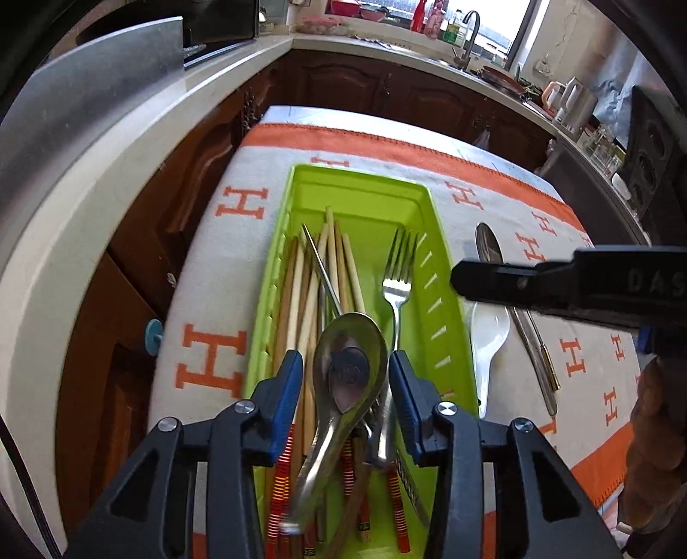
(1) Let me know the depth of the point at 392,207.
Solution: 0.227 m or so.
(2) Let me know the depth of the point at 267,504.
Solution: 0.109 m or so.
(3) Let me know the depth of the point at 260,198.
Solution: 0.233 m or so.
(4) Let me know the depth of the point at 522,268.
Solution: 0.091 m or so.
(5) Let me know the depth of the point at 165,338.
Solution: 0.152 m or so.
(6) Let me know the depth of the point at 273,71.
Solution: 0.491 m or so.
